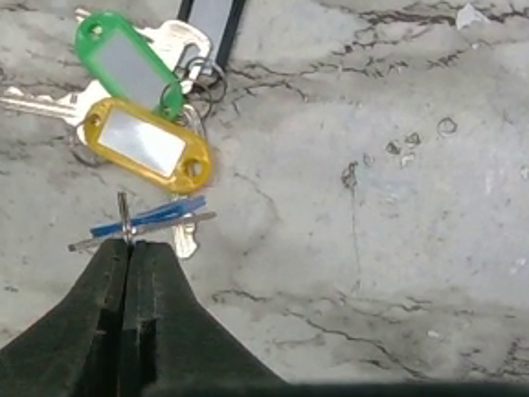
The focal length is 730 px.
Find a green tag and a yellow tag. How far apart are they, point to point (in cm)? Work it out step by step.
Green tag: pixel (120, 59), depth ≈ 25.7 cm
Yellow tag: pixel (133, 138), depth ≈ 25.3 cm
Offset across the image ≈ 2.9 cm
Depth offset = 25.7 − 25.3 = 0.4 cm
Straight-line distance = √(offset across the image² + depth offset²) = √(2.9² + 0.4²) = 2.9 cm
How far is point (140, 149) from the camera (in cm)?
25.3
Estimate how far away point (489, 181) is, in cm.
23.7
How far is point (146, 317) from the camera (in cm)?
10.0
